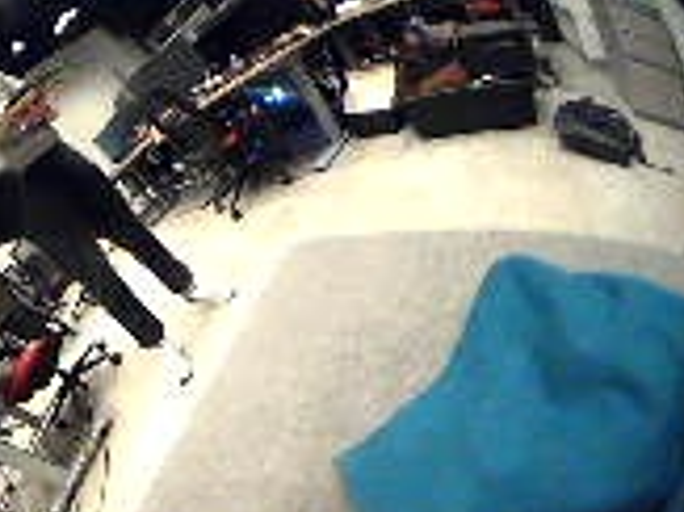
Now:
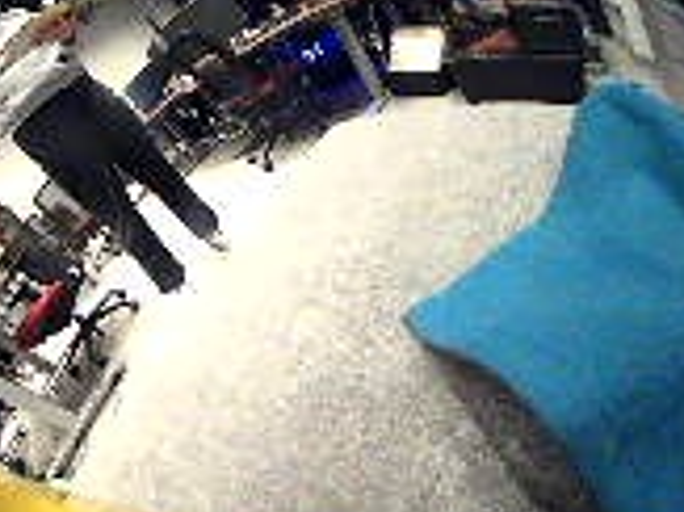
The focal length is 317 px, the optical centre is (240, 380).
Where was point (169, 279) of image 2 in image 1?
[149, 335]
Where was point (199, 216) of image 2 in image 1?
[173, 272]
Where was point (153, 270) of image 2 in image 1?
[132, 327]
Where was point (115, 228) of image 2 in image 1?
[93, 286]
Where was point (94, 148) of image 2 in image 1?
[70, 215]
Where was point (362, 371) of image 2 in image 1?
[306, 499]
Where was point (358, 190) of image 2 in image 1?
[308, 334]
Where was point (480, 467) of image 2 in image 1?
out of view
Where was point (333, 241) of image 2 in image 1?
[289, 385]
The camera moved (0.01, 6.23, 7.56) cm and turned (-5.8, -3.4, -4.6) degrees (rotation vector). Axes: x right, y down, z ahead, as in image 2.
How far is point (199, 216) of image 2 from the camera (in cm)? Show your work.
In image 1: (173, 272)
Lens distortion: too large to triangulate
Depth by eye ≈ 124.8 cm
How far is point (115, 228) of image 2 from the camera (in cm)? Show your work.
In image 1: (93, 286)
Lens distortion: too large to triangulate
Depth by eye ≈ 108.8 cm
